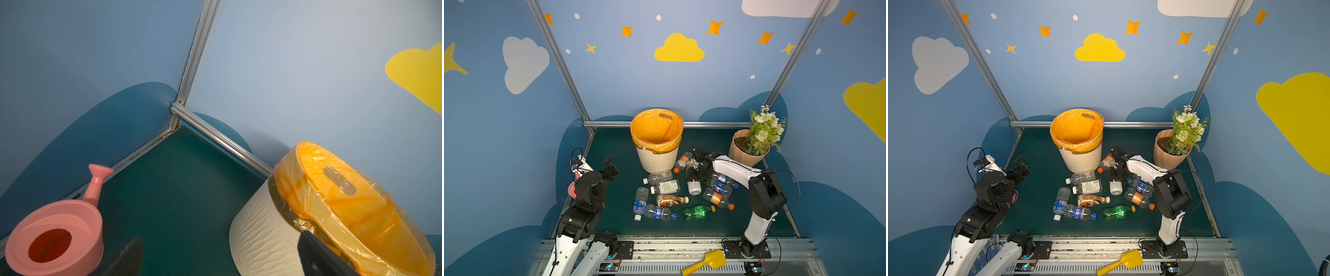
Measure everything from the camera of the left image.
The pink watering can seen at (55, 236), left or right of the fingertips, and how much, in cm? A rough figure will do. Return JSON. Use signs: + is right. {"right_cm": -24}
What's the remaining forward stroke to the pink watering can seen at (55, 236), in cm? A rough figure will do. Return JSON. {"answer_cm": 9}
